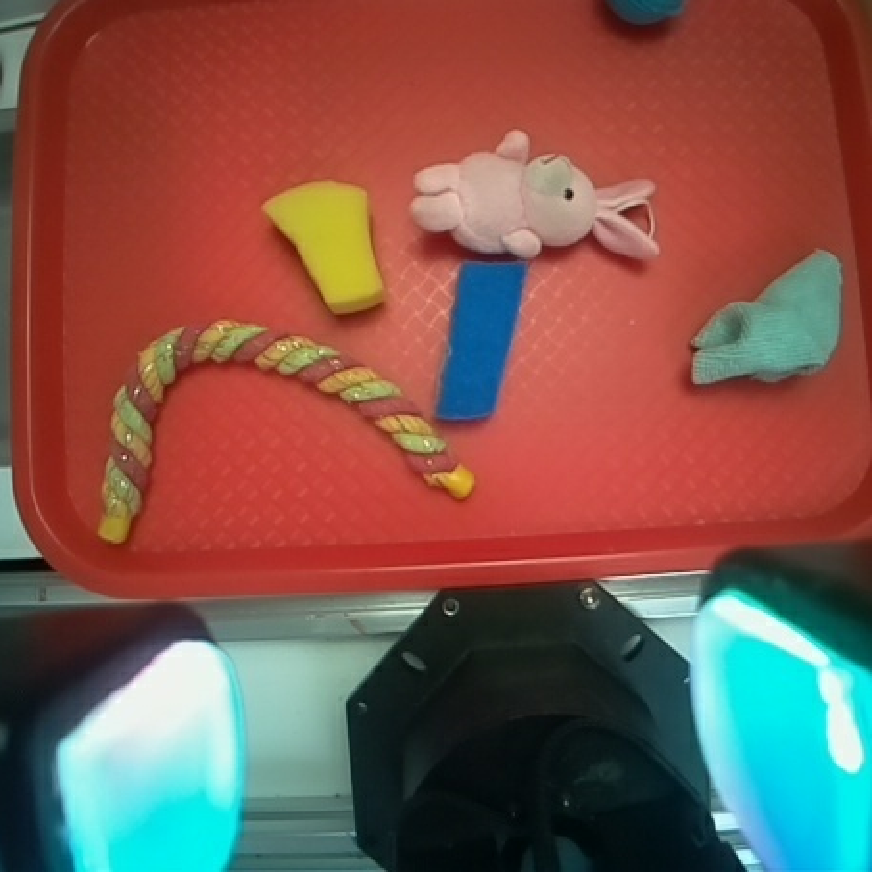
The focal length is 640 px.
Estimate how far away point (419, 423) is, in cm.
28.3
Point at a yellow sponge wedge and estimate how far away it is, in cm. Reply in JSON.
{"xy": [327, 241], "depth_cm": 27.8}
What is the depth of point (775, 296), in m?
0.285
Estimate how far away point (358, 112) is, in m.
0.298
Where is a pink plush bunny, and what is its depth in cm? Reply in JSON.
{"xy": [525, 206], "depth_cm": 27.7}
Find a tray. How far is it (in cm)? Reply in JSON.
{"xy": [179, 141], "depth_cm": 29.7}
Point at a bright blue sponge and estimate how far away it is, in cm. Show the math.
Location: (481, 342)
Edge pixels: (466, 421), (495, 262)
Apparent span = sqrt((495 - 466)^2 + (421 - 262)^2) = 162 px
Actual span ≈ 7.3 cm
Distance from the camera = focal length * actual span / apparent span = 640 * 7.3 / 162 = 28.8 cm
